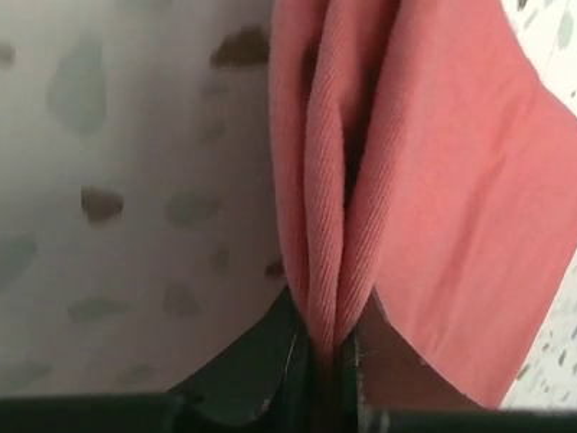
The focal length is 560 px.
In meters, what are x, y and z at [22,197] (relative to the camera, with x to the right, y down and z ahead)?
(-0.056, -0.004, 0.128)

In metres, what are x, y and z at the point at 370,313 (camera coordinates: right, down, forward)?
(0.016, 0.019, 0.108)

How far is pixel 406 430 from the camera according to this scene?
0.033 metres

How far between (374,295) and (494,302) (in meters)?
0.181

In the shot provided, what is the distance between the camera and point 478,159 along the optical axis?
215 millimetres

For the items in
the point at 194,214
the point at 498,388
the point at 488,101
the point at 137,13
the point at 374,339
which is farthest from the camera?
the point at 498,388

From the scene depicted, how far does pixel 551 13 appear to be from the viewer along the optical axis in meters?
0.228

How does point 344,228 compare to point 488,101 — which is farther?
point 488,101

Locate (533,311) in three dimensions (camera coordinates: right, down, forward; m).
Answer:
(0.143, 0.056, 0.317)

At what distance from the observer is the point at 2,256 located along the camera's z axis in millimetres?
131

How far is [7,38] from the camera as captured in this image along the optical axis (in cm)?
11.3

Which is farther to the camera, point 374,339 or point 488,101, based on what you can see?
point 488,101

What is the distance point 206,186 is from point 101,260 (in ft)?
0.105

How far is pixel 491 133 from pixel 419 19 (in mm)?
129

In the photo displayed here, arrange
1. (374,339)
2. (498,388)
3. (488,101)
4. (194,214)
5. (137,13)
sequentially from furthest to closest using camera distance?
1. (498,388)
2. (488,101)
3. (194,214)
4. (137,13)
5. (374,339)

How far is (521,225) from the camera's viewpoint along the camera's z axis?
0.890 feet

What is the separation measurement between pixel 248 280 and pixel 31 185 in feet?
0.241

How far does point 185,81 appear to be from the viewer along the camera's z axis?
5.48 inches

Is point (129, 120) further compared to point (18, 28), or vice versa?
point (129, 120)

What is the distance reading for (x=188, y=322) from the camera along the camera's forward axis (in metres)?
0.173

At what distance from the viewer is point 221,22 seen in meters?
0.138

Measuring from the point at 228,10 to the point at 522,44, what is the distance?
14.3 centimetres
